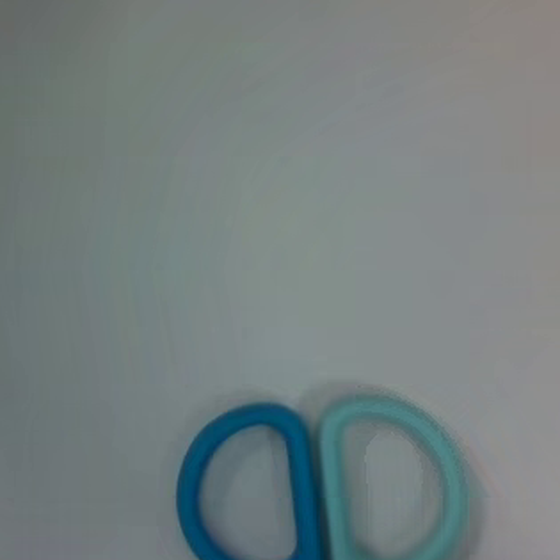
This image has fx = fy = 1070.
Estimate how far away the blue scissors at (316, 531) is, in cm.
19.4
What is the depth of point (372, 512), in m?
0.204
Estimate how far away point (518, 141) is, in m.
0.213
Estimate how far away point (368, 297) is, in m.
0.212
